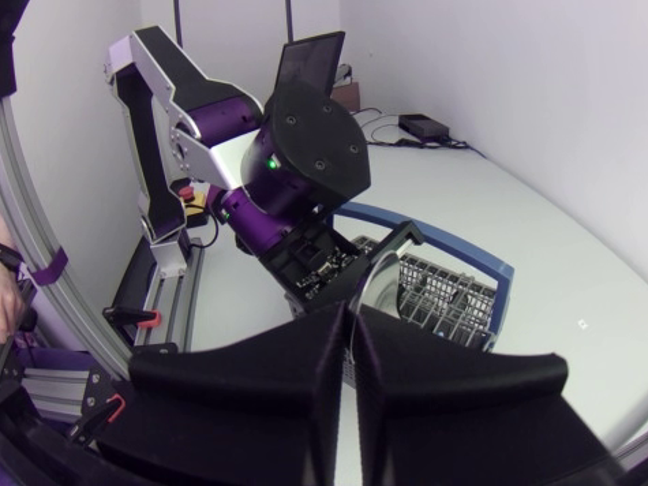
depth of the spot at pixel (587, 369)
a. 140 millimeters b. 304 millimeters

b.

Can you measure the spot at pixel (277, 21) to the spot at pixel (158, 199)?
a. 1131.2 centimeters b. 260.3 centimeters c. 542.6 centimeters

b.

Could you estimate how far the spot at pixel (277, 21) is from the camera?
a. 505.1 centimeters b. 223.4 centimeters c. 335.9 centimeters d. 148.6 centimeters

b.

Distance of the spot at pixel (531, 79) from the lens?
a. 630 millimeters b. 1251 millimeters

a.

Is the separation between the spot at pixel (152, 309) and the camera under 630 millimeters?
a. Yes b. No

a.

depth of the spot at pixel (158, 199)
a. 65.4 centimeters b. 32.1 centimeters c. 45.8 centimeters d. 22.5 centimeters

c.

